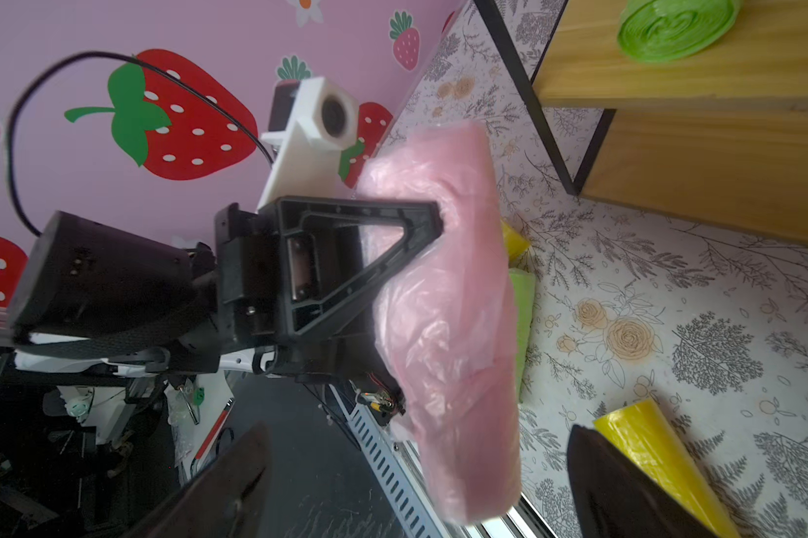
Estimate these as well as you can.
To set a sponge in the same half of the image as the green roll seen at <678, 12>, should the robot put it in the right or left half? right
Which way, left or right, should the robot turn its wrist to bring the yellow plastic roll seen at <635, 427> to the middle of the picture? right
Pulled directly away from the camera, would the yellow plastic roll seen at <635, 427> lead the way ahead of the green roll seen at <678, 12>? yes
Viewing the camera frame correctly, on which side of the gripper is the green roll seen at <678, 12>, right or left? right
